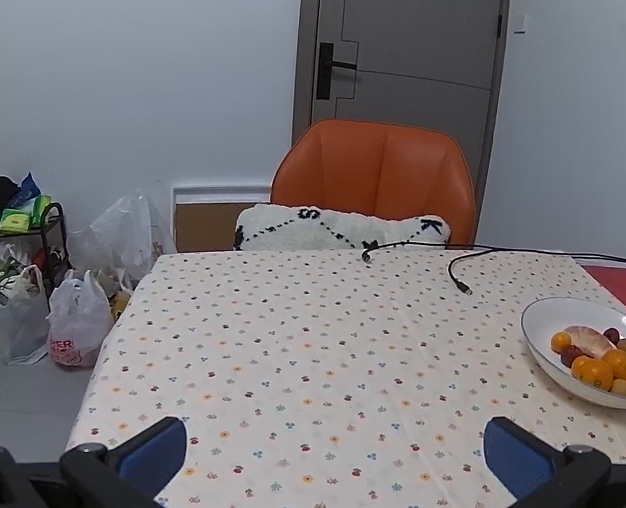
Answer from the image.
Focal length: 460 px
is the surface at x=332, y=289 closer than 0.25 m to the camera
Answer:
No.
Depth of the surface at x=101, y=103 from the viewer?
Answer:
1.7 m.
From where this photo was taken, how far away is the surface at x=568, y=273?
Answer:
0.7 m.
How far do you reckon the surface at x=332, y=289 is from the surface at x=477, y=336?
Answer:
0.2 m.
